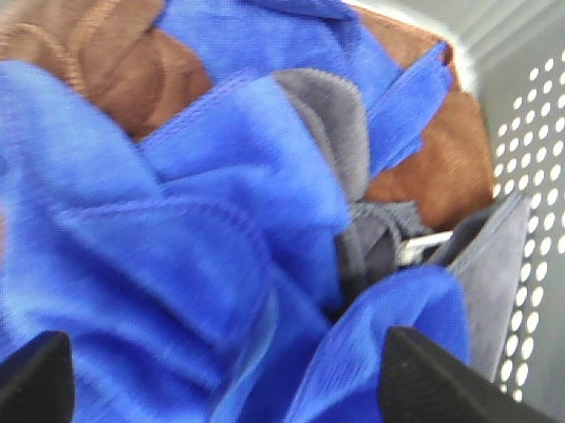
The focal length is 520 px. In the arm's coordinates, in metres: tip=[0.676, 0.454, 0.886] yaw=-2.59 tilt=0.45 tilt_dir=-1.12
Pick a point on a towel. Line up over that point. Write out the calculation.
Towel: pixel (205, 265)
Going straight down, the gripper lands at: (213, 338)
Error right in the picture ~ -0.003 m
Error up in the picture ~ 0.024 m
Picture right, in the arm's axes = (cos(yaw), sin(yaw)) = (cos(-2.59), sin(-2.59)) = (-0.852, -0.524)
Picture up, in the arm's axes = (-sin(yaw), cos(yaw)) = (0.524, -0.852)
Move = error right * picture right + error up * picture up = -0.003 * (-0.852, -0.524) + 0.024 * (0.524, -0.852) = (0.015, -0.019) m
Target = tip + move = (0.676, 0.454) + (0.015, -0.019) = (0.691, 0.435) m
Length of the move = sqrt(0.015**2 + (-0.019)**2) = 0.024 m
Lined up before moving (within 0.02 m)? 0.024 >= 0.02, so no
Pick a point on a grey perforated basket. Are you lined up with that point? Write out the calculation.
Grey perforated basket: pixel (533, 159)
Going straight down, the gripper lands at: (213, 338)
Error right in the picture ~ 0.140 m
Error up in the picture ~ 0.073 m
Picture right, in the arm's axes = (cos(yaw), sin(yaw)) = (cos(-2.59), sin(-2.59)) = (-0.852, -0.524)
Picture up, in the arm's axes = (-sin(yaw), cos(yaw)) = (0.524, -0.852)
Move = error right * picture right + error up * picture up = 0.140 * (-0.852, -0.524) + 0.073 * (0.524, -0.852) = (-0.081, -0.136) m
Target = tip + move = (0.676, 0.454) + (-0.081, -0.136) = (0.595, 0.318) m
Length of the move = sqrt((-0.081)**2 + (-0.136)**2) = 0.158 m
Lined up (within 0.02 m)? 0.158 >= 0.02, so no
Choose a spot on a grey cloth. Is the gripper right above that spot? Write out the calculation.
Grey cloth: pixel (338, 116)
Going straight down, the gripper lands at: (213, 338)
Error right in the picture ~ 0.060 m
Error up in the picture ~ 0.096 m
Picture right, in the arm's axes = (cos(yaw), sin(yaw)) = (cos(-2.59), sin(-2.59)) = (-0.852, -0.524)
Picture up, in the arm's axes = (-sin(yaw), cos(yaw)) = (0.524, -0.852)
Move = error right * picture right + error up * picture up = 0.060 * (-0.852, -0.524) + 0.096 * (0.524, -0.852) = (-0.001, -0.113) m
Target = tip + move = (0.676, 0.454) + (-0.001, -0.113) = (0.675, 0.341) m
Length of the move = sqrt((-0.001)**2 + (-0.113)**2) = 0.113 m
Lined up (within 0.02 m)? 0.113 >= 0.02, so no
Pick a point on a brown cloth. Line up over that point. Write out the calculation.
Brown cloth: pixel (101, 53)
Going straight down, the gripper lands at: (213, 338)
Error right in the picture ~ -0.048 m
Error up in the picture ~ 0.118 m
Picture right, in the arm's axes = (cos(yaw), sin(yaw)) = (cos(-2.59), sin(-2.59)) = (-0.852, -0.524)
Picture up, in the arm's axes = (-sin(yaw), cos(yaw)) = (0.524, -0.852)
Move = error right * picture right + error up * picture up = -0.048 * (-0.852, -0.524) + 0.118 * (0.524, -0.852) = (0.103, -0.075) m
Target = tip + move = (0.676, 0.454) + (0.103, -0.075) = (0.779, 0.379) m
Length of the move = sqrt(0.103**2 + (-0.075)**2) = 0.127 m
Lined up before moving (within 0.02 m)? 0.127 >= 0.02, so no
